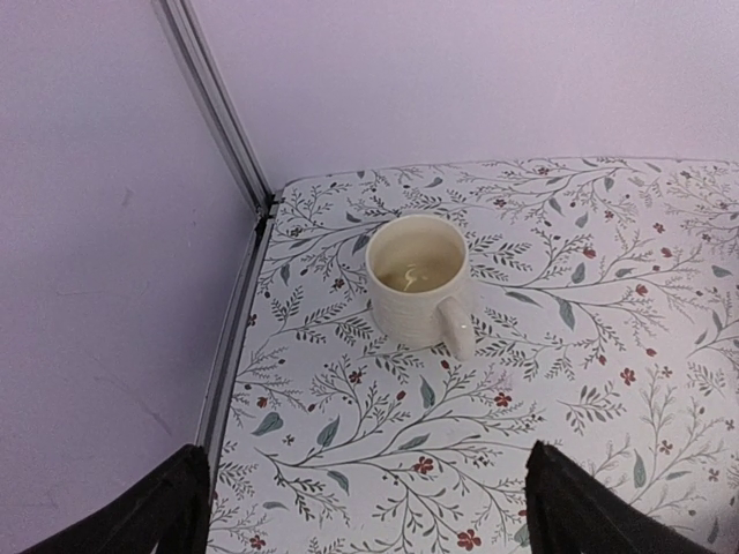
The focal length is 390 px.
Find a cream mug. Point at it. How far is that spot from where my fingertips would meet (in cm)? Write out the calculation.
Where the fingertips would meet: at (367, 471), depth ≈ 9.4 cm
Cream mug: at (417, 256), depth ≈ 38.7 cm
Forward = object depth − fingertip depth = 38.7 − 9.4 = 29.3 cm
Right of the fingertips ≈ 5.1 cm
Down from the fingertips ≈ -6.7 cm
Straight-line distance = √(forward² + right² + down²) = √(29.3² + 5.1² + (-6.7)²) = 30.5 cm
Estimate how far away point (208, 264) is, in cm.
45.7
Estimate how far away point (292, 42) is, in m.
0.398
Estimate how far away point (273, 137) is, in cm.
50.9
